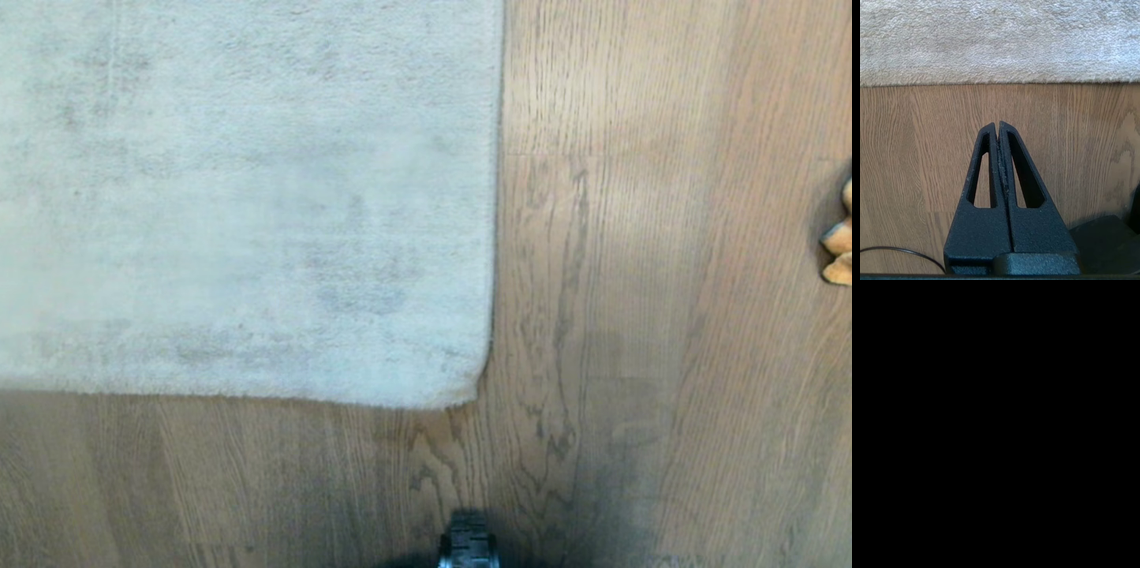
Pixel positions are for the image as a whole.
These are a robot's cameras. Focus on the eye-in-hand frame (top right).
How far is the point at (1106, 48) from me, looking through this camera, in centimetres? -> 41.0 cm
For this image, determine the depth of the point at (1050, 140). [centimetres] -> 48.9 cm
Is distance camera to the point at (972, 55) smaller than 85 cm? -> Yes
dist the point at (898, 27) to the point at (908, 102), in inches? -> 4.9 in
